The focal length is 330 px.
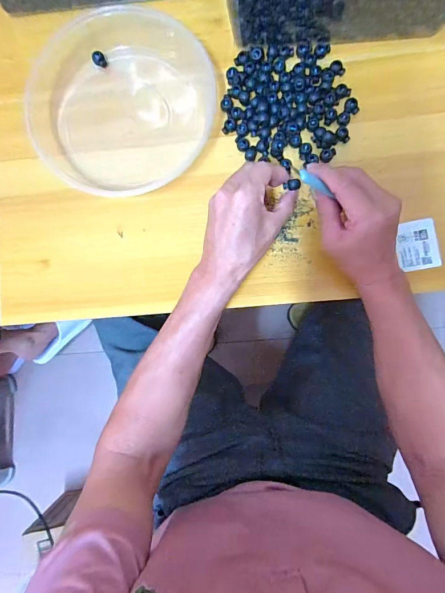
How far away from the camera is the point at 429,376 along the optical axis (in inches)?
13.54

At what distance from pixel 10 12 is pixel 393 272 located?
0.60 meters

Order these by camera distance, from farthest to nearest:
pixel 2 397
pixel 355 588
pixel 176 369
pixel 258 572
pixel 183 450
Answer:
pixel 2 397 > pixel 183 450 > pixel 176 369 > pixel 258 572 > pixel 355 588

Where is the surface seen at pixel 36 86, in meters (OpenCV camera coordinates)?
(-0.229, -0.259, 0.414)

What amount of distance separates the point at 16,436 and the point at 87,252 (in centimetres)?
79.3

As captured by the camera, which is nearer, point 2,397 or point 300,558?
point 300,558

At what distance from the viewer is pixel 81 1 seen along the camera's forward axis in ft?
1.45

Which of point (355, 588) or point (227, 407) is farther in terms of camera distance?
point (227, 407)

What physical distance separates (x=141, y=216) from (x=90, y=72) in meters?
0.20

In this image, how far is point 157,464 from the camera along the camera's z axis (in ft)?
1.14

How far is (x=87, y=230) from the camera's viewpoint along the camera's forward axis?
42.7 centimetres

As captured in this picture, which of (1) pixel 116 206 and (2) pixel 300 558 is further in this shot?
(1) pixel 116 206

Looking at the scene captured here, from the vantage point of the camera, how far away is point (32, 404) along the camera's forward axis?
952 millimetres

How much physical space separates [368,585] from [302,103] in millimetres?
482

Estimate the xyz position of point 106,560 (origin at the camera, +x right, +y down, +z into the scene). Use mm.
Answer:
(-84, 191, 237)

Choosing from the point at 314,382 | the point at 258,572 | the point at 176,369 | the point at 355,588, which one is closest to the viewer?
the point at 355,588

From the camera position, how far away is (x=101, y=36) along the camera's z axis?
421 millimetres

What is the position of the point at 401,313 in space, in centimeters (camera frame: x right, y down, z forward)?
(19.0, 1.8, 35.1)

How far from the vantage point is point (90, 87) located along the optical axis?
440mm

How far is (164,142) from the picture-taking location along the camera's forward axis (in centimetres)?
43.7

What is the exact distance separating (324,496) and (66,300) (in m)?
0.40

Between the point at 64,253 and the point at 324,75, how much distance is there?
39.4cm

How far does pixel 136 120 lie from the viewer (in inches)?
17.48
